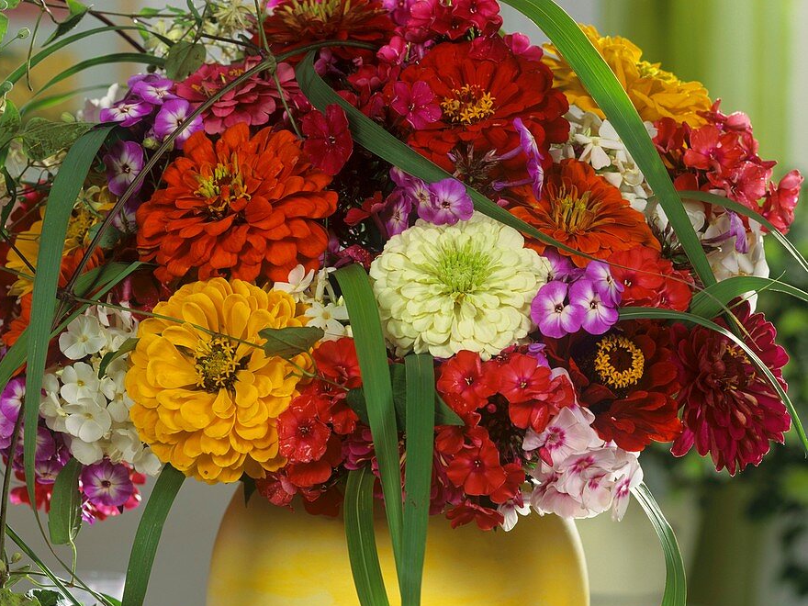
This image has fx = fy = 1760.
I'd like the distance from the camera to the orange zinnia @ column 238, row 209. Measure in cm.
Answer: Approximately 72.0 cm
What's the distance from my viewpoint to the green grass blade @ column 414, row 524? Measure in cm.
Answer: Approximately 64.6 cm
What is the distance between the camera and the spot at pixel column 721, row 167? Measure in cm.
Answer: Approximately 75.4 cm
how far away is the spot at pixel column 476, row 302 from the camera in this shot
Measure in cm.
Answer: Approximately 70.1 cm
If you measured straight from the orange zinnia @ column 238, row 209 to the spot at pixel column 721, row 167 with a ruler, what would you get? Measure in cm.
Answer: Approximately 21.0 cm
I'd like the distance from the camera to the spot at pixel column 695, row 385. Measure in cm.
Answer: Approximately 73.0 cm
